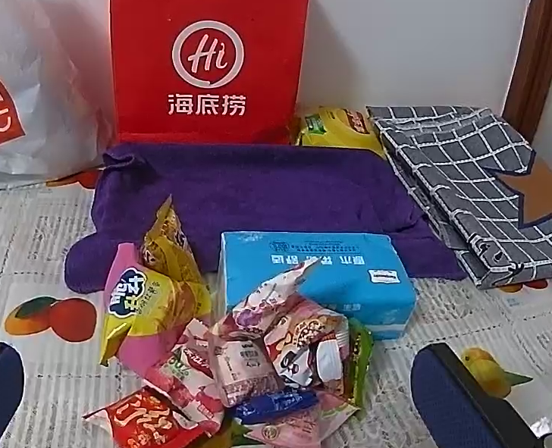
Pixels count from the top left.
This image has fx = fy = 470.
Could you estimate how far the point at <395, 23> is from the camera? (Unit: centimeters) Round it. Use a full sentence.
Measured from the camera, the point at <395, 23> is 66 cm away.
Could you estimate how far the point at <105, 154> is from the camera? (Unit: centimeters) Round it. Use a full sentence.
Measured from the camera, the point at <105, 154> is 54 cm away.
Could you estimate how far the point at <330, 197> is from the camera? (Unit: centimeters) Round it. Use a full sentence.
Measured from the camera, the point at <330, 197> is 56 cm away.
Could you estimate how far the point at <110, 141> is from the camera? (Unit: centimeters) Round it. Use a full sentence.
Measured from the camera, the point at <110, 141> is 60 cm away.
